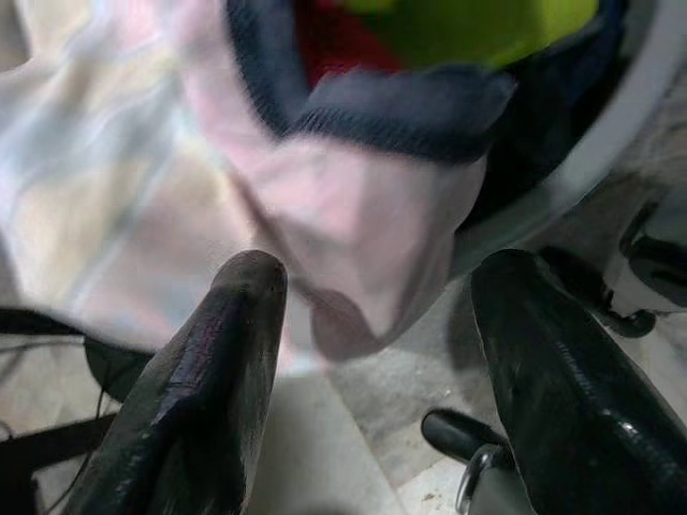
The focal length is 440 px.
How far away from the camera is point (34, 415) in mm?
828

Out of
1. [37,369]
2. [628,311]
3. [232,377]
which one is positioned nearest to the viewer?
[232,377]

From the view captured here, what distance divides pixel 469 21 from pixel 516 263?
0.102 meters

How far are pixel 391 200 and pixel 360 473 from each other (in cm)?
69.6

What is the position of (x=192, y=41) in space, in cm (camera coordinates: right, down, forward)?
(-4.2, -6.1, 11.9)

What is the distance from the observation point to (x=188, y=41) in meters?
0.120

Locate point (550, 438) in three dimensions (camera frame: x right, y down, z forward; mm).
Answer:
(31, 27, 65)

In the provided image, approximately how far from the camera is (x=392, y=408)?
694 mm

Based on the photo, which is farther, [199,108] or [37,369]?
[37,369]

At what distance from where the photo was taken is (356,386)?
28.01 inches

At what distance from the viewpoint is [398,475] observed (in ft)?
2.223

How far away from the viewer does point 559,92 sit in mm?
178

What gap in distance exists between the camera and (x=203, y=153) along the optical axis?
0.432 ft

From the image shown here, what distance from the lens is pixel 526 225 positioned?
0.534 ft

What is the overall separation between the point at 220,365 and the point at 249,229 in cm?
6.6

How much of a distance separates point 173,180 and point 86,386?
2.797 ft

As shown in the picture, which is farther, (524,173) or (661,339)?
(661,339)

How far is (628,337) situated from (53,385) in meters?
1.017

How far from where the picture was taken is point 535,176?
0.168 meters

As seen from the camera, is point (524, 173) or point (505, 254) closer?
point (505, 254)

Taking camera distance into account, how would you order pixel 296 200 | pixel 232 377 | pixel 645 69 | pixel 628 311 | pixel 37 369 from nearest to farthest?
1. pixel 232 377
2. pixel 296 200
3. pixel 645 69
4. pixel 628 311
5. pixel 37 369

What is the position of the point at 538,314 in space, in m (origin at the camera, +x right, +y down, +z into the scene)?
(0.032, 0.009, 0.072)
